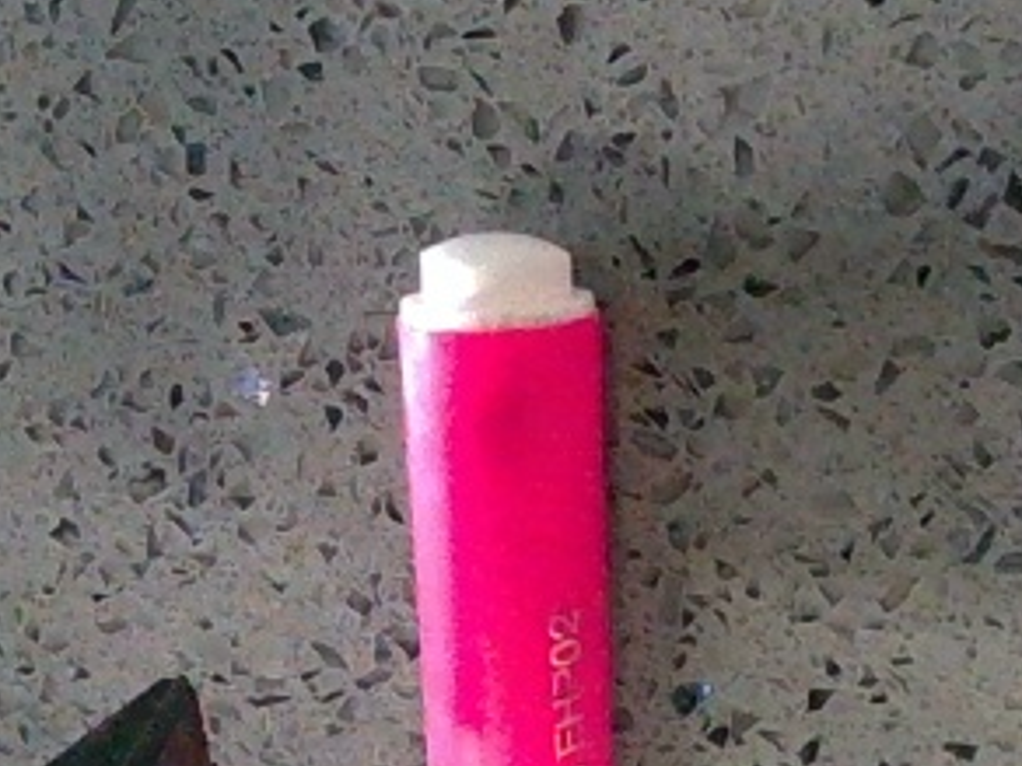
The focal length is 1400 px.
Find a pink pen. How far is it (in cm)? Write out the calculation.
Position in the image: (495, 330)
Endpoints: (427, 739), (606, 734)
Size in the image = √((606 − 427)² + (739 − 734)²) = 179 px
Real size ≈ 1.4 cm
Distance = focal length × real size ÷ size in the image = 1400 × 1.4 ÷ 179 = 10.9 cm
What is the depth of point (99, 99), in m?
0.12
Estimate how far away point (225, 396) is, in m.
0.12
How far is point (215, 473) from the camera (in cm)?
12.7
